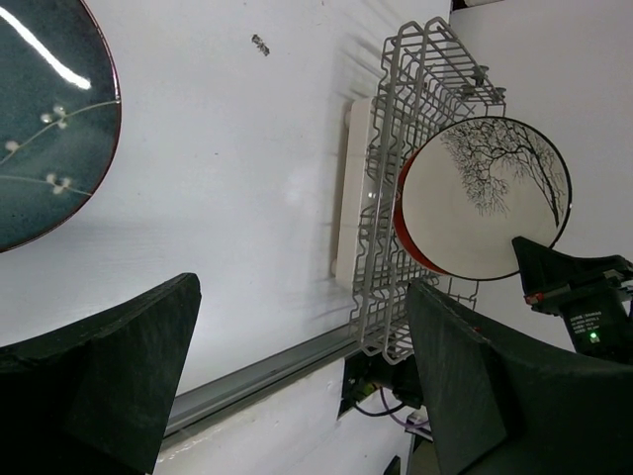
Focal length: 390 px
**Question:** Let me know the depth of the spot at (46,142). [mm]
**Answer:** I'd say 274 mm.

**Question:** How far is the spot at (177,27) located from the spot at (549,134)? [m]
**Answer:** About 0.773 m.

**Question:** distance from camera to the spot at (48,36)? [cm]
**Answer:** I'd say 26.1 cm.

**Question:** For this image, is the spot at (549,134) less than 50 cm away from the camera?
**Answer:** Nope.

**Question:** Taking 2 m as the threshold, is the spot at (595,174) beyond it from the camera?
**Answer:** Nope.

